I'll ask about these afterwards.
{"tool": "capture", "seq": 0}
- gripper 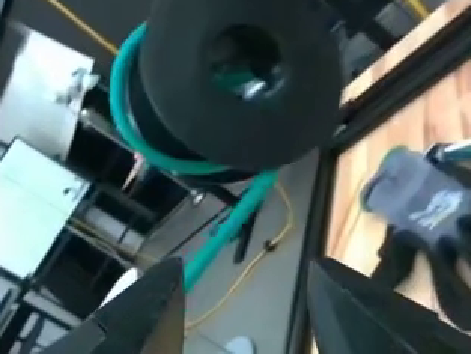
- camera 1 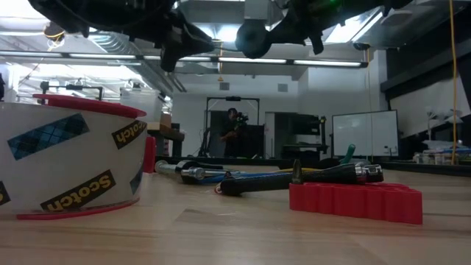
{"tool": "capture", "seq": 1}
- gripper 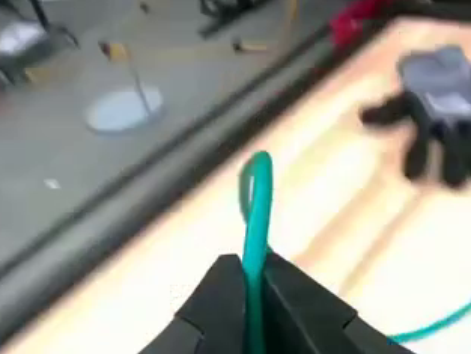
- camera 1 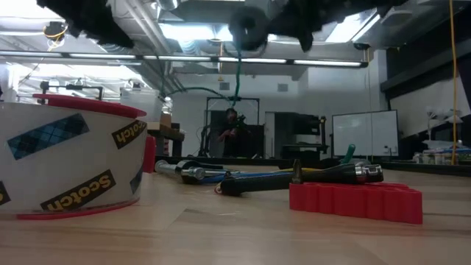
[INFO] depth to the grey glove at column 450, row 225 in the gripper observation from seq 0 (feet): 1.4
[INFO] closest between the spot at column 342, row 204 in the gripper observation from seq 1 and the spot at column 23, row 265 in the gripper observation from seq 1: spot at column 342, row 204 in the gripper observation from seq 1
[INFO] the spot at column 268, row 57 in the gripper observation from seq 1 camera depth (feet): 8.8
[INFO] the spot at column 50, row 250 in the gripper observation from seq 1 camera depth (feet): 5.6
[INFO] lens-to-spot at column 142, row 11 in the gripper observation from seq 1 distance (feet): 12.0
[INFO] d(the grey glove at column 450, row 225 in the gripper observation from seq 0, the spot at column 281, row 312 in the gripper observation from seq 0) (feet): 6.4
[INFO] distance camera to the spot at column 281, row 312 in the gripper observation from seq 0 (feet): 7.5
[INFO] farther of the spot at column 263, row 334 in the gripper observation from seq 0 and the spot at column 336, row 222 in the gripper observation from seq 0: spot at column 263, row 334 in the gripper observation from seq 0
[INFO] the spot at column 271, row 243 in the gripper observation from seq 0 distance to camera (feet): 9.3
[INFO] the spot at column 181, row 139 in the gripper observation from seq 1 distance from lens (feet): 7.1
